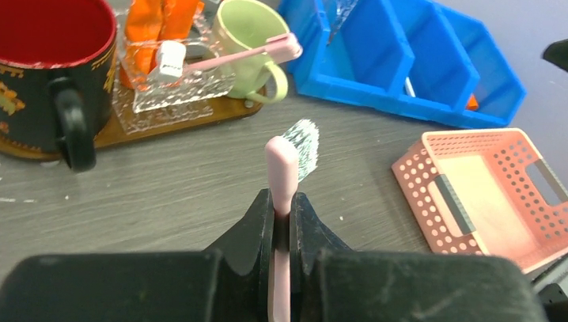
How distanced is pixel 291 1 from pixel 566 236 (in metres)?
0.602

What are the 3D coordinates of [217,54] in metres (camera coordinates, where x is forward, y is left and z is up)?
(0.345, 0.067, 0.108)

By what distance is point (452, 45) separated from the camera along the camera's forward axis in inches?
24.06

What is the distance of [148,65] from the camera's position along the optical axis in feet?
1.020

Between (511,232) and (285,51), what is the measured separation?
0.529 meters

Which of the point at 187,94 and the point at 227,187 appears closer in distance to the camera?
the point at 187,94

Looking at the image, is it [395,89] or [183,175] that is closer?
[183,175]

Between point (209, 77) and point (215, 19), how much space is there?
7.5 centimetres

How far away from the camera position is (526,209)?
0.605 m

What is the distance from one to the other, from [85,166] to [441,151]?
510 mm

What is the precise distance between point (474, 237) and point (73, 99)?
433 mm

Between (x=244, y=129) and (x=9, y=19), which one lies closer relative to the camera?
(x=9, y=19)

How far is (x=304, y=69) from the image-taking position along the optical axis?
49.0cm

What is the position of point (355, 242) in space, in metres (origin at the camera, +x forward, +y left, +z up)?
(0.434, -0.091, -0.103)

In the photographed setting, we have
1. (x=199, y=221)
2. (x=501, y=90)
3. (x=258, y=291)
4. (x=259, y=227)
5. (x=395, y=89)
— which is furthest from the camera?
(x=501, y=90)

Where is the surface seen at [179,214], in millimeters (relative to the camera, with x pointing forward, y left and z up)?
(356, 108, -55)

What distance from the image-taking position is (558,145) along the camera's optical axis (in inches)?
27.20

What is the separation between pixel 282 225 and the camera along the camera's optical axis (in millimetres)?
121

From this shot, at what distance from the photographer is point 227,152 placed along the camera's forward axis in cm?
41.9

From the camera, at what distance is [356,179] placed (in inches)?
19.30

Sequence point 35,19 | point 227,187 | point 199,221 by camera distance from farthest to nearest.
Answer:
point 227,187 > point 199,221 > point 35,19

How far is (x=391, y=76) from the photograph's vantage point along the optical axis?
52.6cm

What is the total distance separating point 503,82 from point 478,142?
0.182 meters
